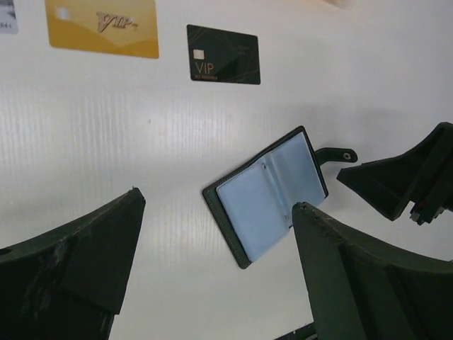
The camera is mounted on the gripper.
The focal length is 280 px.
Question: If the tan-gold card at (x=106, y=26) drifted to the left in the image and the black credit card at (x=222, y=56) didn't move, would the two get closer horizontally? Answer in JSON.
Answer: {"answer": "no"}

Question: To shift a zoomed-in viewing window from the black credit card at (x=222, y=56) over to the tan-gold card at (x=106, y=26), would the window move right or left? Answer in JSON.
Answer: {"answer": "left"}

